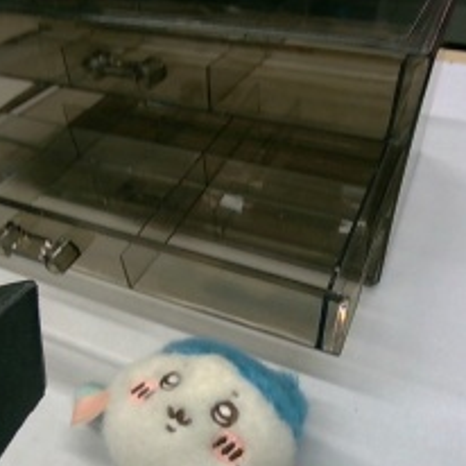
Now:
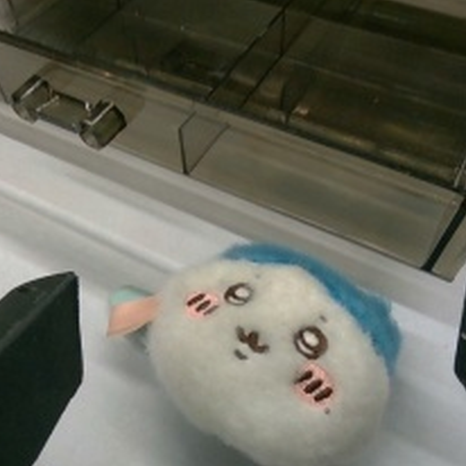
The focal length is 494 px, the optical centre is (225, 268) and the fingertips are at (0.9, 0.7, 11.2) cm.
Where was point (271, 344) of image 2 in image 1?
[193, 418]
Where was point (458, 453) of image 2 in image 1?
out of view
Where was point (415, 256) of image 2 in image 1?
[309, 338]
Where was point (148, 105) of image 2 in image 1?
[97, 237]
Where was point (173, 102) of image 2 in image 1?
[116, 234]
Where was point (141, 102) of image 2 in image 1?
[92, 236]
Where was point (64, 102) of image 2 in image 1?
[32, 240]
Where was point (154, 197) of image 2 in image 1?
[114, 307]
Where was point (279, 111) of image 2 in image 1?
[214, 225]
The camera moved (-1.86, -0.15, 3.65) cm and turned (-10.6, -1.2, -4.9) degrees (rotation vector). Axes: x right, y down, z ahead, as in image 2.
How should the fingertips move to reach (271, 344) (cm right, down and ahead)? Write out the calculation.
In image 1: (193, 418)
Lens distortion: small
Without the rotation = (193, 418) rotated by (10.6, 1.2, 4.9) degrees = (196, 320)
Shift in x = 196 − 271 = -75 px
Pixels from centre = 196 − 225 = -29 px
Depth = (focal length × move right − pixels from centre × move ahead) / shift = (494 × (-1.86) − (-29) × 3.65) / (-75) = (-918.84 − (-105.85)) / (-75) = -812.99 / (-75) = 10.8 cm
Right of the camera = (x − centre x) × depth / focal length = (271 − 225) × 10.8 / 494 = 1.0 cm
Down from the camera = (y − centre y) × depth / focal length = (344 − 268) × 10.8 / 494 = 1.7 cm
From the fingertips = (right, down, depth) − fingertips = (1.0, 1.7, 10.8) − (0.9, 0.7, 11.2) = (0.1, 1.0, -0.4) cm
Would closing now pinch that exact spot? yes
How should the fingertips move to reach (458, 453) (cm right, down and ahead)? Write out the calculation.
In image 1: out of view, so can't triangulate
Depth ≈ 13.1 cm
Right of the camera = (x − centre x) × depth / focal length = (458 − 225) × 13.1 / 494 = 6.2 cm
Down from the camera = (y − centre y) × depth / focal length = (453 − 268) × 13.1 / 494 = 4.9 cm
From the fingertips = (right, down, depth) − fingertips = (6.2, 4.9, 13.1) − (0.9, 0.7, 11.2) = (5.3, 4.2, 1.9) cm
Would closing now pinch that exact spot? no
